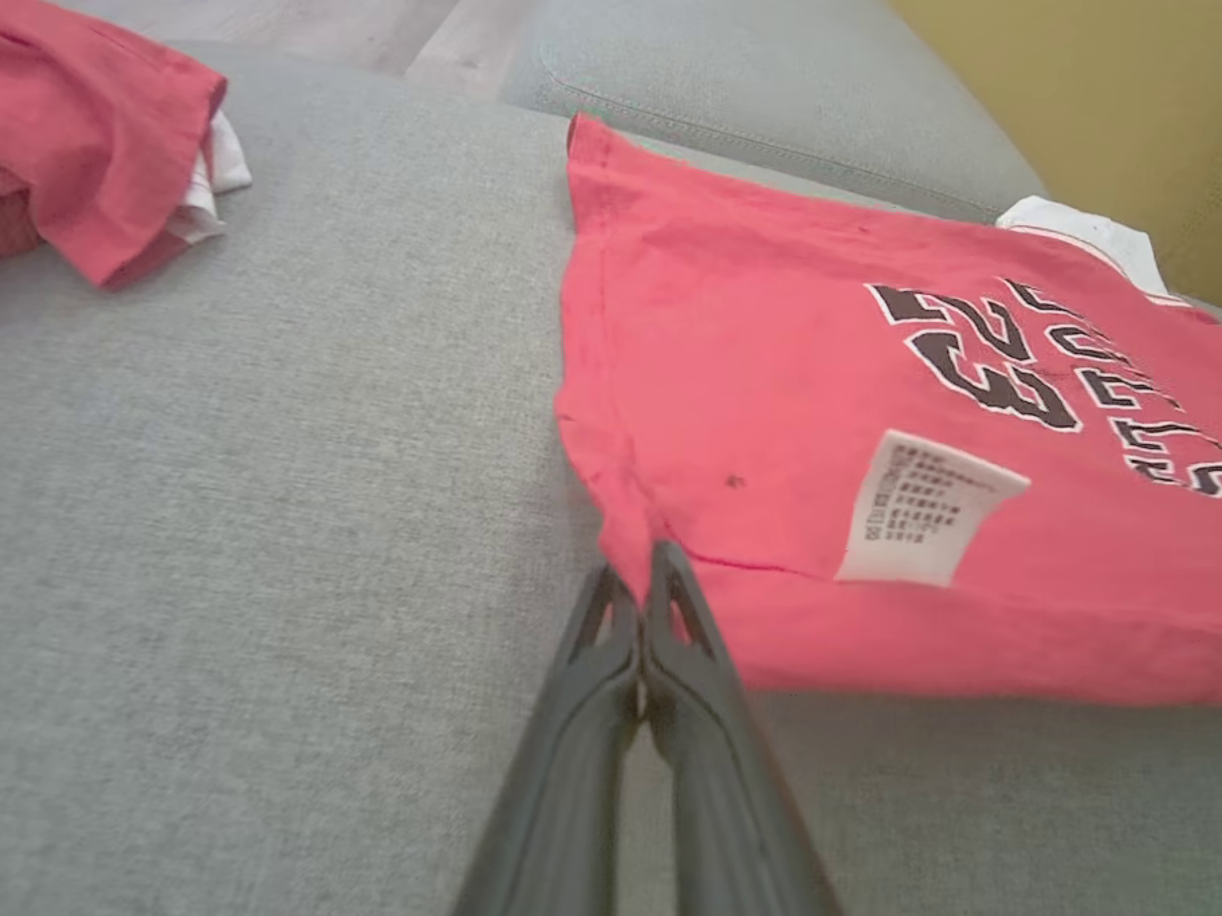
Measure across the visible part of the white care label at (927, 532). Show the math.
Physical span: about 2.7 cm
Edge pixels: (911, 581), (957, 449)
Apparent span = sqrt((957 - 911)^2 + (581 - 449)^2) = 140 px
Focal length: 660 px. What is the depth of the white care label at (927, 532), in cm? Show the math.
Depth = focal length * physical span / apparent span = 660 * 2.7 / 140 = 12.7 cm
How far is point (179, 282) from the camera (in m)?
0.220
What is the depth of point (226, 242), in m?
0.238
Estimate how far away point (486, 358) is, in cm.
22.9
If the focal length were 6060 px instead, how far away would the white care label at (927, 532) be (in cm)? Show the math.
Depth = focal length * physical span / apparent span = 6060 * 2.7 / 140 = 116.9 cm
